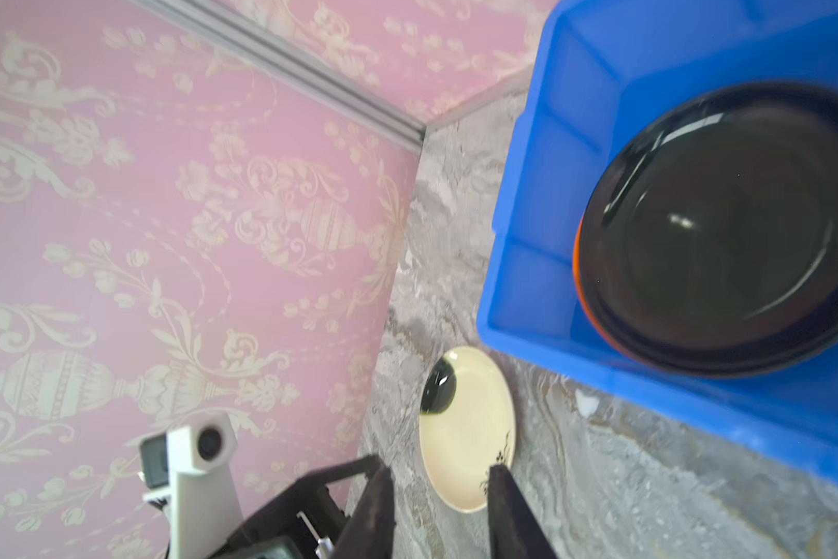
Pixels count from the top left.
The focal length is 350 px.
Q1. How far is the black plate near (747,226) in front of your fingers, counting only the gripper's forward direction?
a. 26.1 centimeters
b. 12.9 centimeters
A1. b

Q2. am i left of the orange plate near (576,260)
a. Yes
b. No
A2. a

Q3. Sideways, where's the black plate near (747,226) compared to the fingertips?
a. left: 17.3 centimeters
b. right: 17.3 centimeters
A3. b

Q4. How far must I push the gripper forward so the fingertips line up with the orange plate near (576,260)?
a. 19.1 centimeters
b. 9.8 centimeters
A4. a

